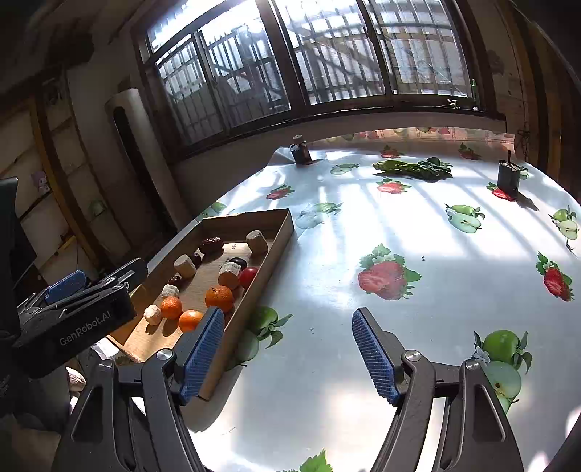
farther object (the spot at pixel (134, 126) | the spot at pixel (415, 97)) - The spot at pixel (134, 126)
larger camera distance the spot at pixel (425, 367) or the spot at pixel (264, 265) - The spot at pixel (264, 265)
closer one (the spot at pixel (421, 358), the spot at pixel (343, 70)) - The spot at pixel (421, 358)
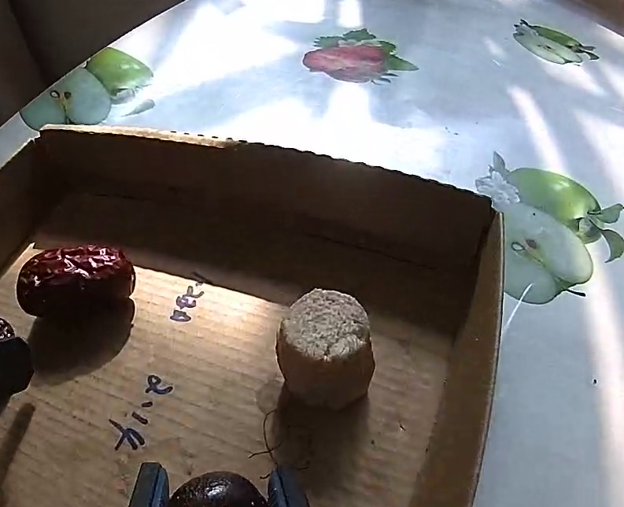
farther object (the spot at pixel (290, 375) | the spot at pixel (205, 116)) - The spot at pixel (205, 116)
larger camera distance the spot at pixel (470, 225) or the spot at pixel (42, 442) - The spot at pixel (470, 225)
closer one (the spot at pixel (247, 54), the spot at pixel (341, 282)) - The spot at pixel (341, 282)
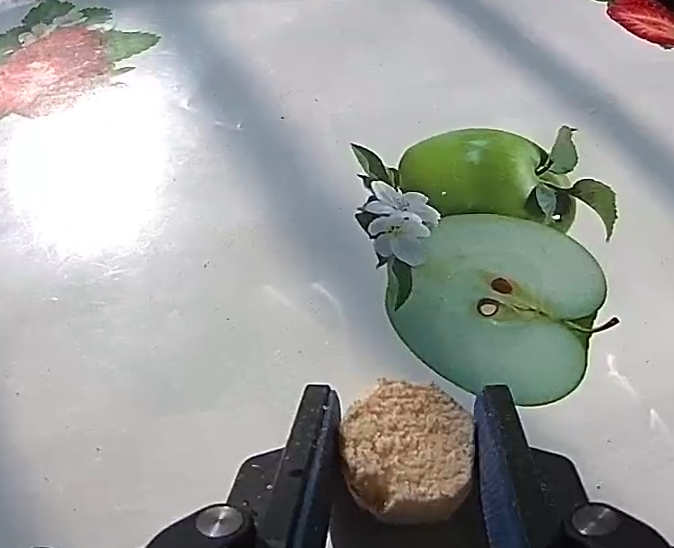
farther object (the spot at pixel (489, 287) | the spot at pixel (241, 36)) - The spot at pixel (241, 36)
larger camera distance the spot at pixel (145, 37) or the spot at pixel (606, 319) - The spot at pixel (145, 37)
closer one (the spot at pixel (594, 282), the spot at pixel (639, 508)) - The spot at pixel (639, 508)
